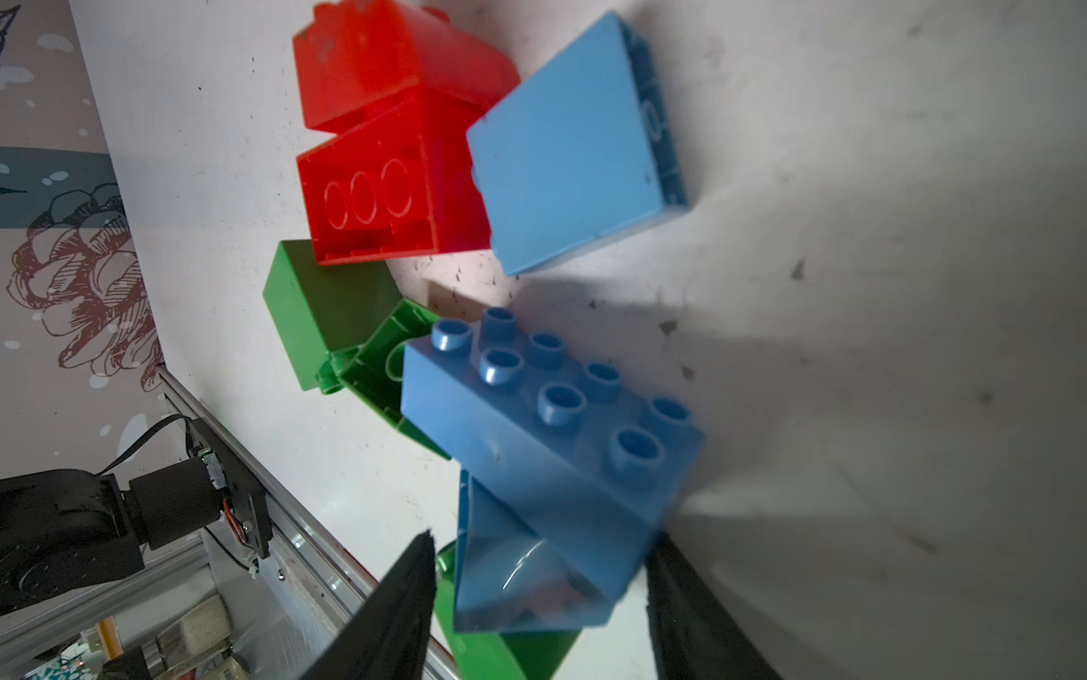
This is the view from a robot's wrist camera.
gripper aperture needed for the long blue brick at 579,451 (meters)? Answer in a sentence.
From the image, the width of the long blue brick at 579,451 is estimated at 0.036 meters.

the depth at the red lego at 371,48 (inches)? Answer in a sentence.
The red lego at 371,48 sits 3.0 inches from the camera.

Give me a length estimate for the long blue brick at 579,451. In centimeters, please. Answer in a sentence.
The real-world length of the long blue brick at 579,451 comes to approximately 5.9 centimeters.

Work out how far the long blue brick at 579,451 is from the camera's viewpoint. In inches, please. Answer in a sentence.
Looking through the camera, the long blue brick at 579,451 is about 2.7 inches away.

